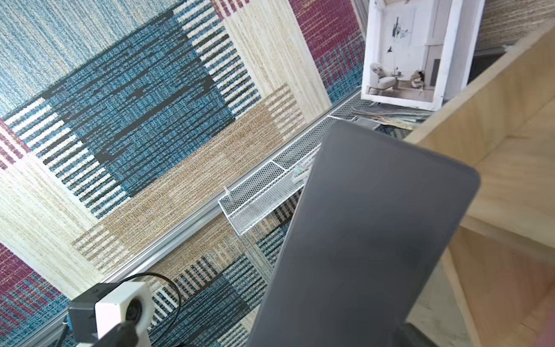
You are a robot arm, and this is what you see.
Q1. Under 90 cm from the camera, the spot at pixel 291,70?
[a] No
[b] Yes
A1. b

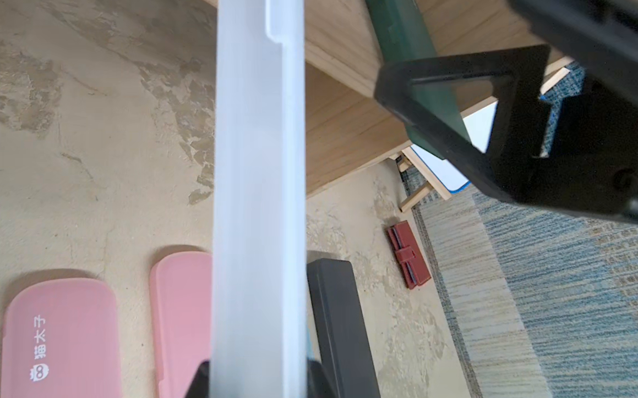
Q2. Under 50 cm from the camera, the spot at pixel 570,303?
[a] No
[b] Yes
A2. a

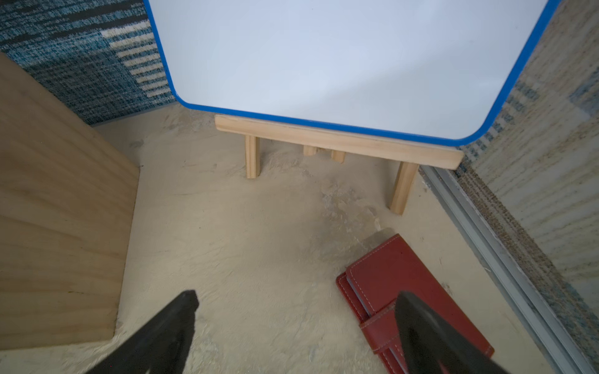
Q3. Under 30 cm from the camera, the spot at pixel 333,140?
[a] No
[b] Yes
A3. b

